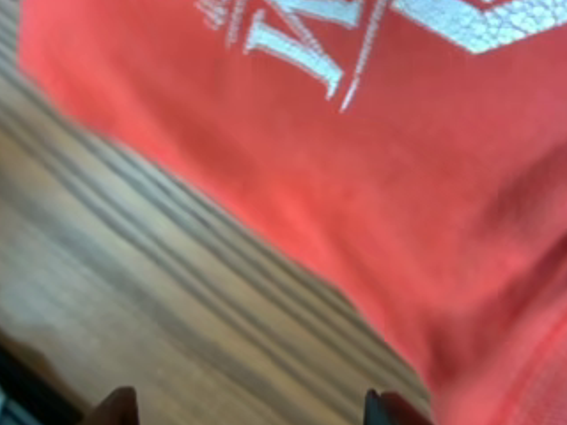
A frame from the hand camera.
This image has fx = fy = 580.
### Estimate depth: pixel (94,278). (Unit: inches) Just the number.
9.7

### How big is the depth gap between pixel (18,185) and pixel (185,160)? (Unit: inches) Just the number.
1.7

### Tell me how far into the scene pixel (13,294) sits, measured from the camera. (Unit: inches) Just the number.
10.7

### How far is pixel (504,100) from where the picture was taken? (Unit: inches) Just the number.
6.1

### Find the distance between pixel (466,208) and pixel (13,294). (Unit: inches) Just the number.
8.4

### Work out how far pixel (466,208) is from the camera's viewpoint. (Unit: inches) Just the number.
6.6

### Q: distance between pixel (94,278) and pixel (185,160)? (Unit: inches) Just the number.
3.2

